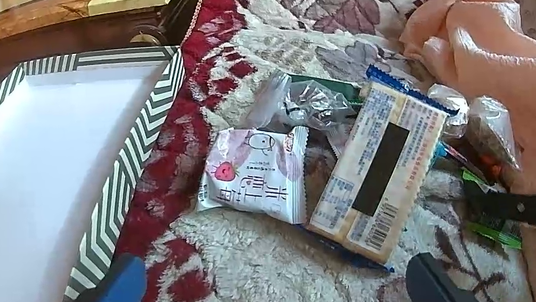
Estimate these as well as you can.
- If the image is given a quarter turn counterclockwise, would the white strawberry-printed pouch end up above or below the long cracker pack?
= below
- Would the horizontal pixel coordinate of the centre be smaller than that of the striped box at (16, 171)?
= no
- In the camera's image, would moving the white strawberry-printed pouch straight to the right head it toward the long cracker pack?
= yes
